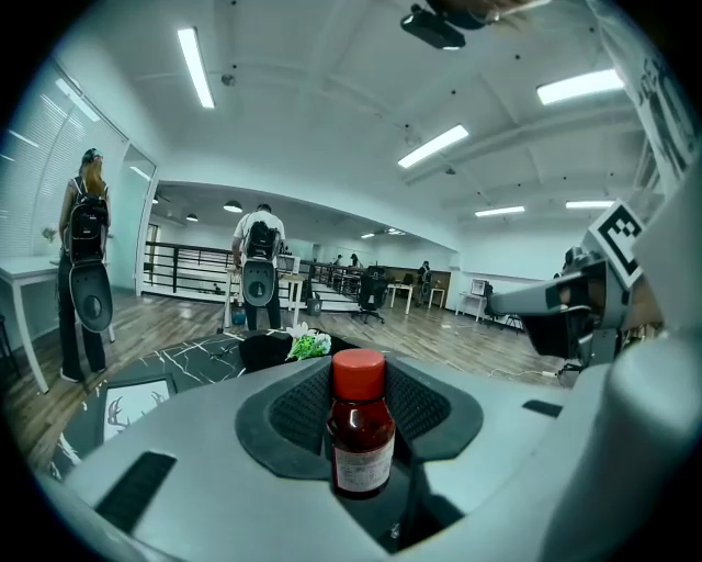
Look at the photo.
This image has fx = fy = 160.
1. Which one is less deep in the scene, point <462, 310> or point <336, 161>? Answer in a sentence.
In the depth comparison of point <462, 310> and point <336, 161>, the closer one is point <336, 161>.
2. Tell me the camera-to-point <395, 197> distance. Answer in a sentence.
In this image, the depth of point <395, 197> is roughly 3.66m.
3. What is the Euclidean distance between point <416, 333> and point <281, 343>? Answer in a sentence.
The distance of point <416, 333> from point <281, 343> is about 2.83m.
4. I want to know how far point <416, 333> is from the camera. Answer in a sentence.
Relative to the camera, point <416, 333> sits at a depth of 2.79m.
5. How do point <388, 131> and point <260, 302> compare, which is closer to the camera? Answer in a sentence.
Looking at point <388, 131> and point <260, 302>, what sits nearer the lens is point <260, 302>.
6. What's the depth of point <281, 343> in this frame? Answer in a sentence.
The distance between the lens and point <281, 343> is 0.43m.
